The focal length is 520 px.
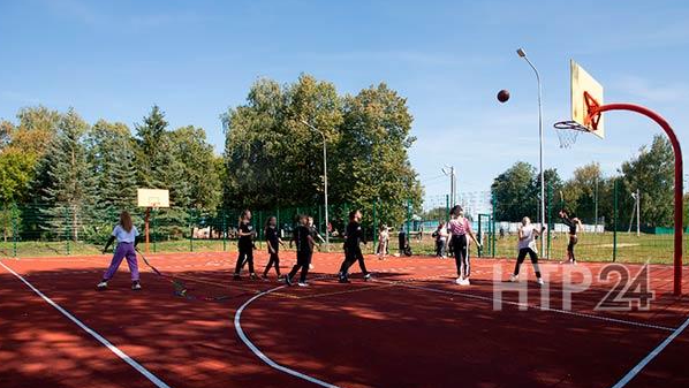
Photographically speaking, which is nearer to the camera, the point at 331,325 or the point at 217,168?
the point at 331,325

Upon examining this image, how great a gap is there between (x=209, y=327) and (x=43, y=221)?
27.9 meters

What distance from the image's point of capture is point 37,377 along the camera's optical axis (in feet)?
18.4

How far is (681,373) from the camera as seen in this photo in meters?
5.23

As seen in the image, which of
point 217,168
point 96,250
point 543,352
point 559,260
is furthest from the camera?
point 217,168

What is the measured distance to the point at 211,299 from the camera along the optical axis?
1085cm

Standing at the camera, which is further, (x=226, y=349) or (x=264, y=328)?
(x=264, y=328)

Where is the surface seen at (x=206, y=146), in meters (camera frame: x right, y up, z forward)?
(-17.48, 5.99, 66.90)

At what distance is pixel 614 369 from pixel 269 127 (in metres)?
53.4

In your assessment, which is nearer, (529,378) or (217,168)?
(529,378)

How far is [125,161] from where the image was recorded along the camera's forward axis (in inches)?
1822

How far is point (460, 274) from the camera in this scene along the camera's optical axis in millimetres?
13044

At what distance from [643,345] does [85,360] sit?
6842 millimetres

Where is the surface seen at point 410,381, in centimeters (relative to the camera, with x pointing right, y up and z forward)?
(67, -191, 520)

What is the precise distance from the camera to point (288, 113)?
54983 millimetres

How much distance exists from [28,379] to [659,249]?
107 feet

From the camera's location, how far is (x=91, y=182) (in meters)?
45.1

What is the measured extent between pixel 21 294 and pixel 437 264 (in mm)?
13882

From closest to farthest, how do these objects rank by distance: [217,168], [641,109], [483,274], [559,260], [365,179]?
[641,109] < [483,274] < [559,260] < [365,179] < [217,168]

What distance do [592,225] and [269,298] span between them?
26034mm

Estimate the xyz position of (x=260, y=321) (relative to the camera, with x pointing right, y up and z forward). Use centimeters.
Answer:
(-134, -206, 837)

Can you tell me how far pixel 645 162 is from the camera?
76.0m

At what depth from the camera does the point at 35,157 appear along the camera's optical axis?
58.6 metres
